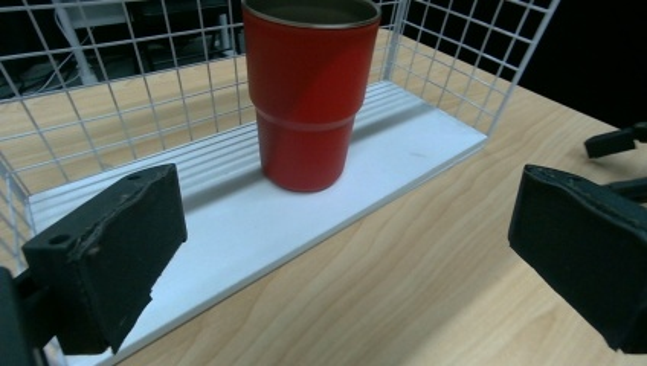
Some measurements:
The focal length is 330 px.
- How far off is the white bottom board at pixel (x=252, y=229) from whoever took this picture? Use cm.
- 23.8 centimeters.
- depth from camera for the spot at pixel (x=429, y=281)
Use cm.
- 23.8 centimeters.
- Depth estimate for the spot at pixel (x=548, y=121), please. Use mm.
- 434 millimeters.
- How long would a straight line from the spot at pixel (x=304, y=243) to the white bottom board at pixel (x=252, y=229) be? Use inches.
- 1.5 inches.
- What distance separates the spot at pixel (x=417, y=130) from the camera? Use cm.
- 35.8 centimeters.
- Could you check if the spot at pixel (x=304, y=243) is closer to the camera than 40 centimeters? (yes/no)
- Yes.
